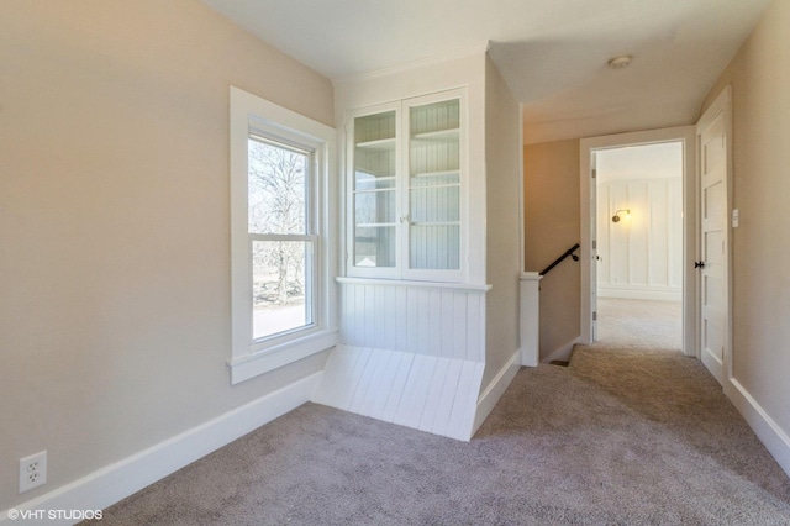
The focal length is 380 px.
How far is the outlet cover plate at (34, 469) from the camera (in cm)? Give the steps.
Endpoints: (46, 451), (20, 493)
Actual size ≈ 18.2 cm
Size in pixels = sqrt((46 - 20)^2 + (493 - 451)^2) = 49 px
Depth = focal length * actual size / size in pixels = 380 * 18.2 / 49 = 141.1 cm
